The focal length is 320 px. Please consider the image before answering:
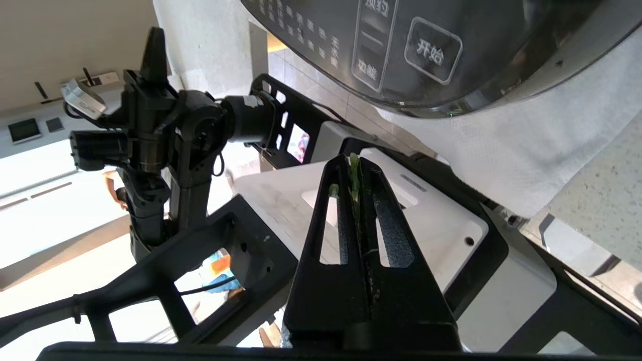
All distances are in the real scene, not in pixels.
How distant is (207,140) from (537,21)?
48.9 cm

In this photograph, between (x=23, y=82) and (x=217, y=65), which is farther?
(x=23, y=82)

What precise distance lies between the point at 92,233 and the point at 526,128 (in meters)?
3.261

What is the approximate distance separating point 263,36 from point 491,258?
0.547 m

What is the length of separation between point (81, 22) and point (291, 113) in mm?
2232

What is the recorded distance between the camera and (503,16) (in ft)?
0.309

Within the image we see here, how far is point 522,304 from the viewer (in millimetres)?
330

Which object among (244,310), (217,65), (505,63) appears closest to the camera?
(505,63)

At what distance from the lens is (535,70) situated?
10.2 centimetres

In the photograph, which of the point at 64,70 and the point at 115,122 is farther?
the point at 64,70

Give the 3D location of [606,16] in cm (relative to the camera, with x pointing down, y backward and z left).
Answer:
(-4.6, -9.2, -8.0)

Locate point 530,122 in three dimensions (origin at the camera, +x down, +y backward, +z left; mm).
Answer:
(-51, -282, -181)

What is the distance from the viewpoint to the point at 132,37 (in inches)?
87.56

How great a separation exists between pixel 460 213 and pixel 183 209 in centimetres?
44.8

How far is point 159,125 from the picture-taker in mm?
461

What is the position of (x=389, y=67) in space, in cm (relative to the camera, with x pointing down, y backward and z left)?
(-4.7, -13.4, -2.8)

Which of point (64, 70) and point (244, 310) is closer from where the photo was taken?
point (244, 310)

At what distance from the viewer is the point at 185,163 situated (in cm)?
51.1

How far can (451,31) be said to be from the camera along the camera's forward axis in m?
0.107

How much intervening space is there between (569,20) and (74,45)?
269.6 cm

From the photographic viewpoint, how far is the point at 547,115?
0.883 ft

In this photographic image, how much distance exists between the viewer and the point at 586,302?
0.969ft

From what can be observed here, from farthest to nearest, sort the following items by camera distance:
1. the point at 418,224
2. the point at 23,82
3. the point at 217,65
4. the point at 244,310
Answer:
the point at 23,82, the point at 217,65, the point at 418,224, the point at 244,310
